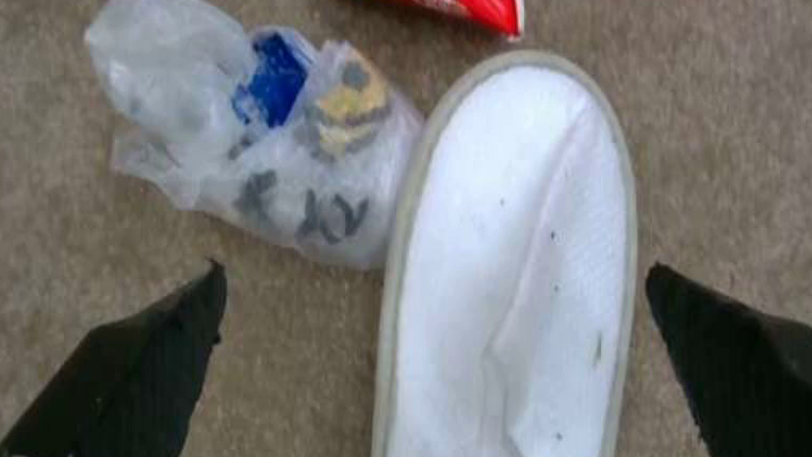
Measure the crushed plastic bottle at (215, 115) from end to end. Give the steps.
Actual span: about 13.5 cm
Opposite edges: (100, 79), (403, 174)
Span in pixels = sqrt((403 - 100)^2 + (174 - 79)^2) = 318 px
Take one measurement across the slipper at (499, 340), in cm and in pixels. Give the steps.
Actual span: about 10.8 cm
Opposite edges: (380, 331), (627, 351)
Span in pixels = sqrt((627 - 380)^2 + (351 - 331)^2) = 248 px
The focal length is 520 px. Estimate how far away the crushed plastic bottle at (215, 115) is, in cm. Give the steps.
Distance from the camera = focal length * actual span / span in pixels = 520 * 13.5 / 318 = 22.1 cm
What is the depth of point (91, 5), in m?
0.298
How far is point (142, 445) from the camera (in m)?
0.082
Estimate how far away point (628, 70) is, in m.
0.276
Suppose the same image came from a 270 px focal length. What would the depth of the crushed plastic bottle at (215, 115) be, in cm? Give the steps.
Distance from the camera = focal length * actual span / span in pixels = 270 * 13.5 / 318 = 11.5 cm
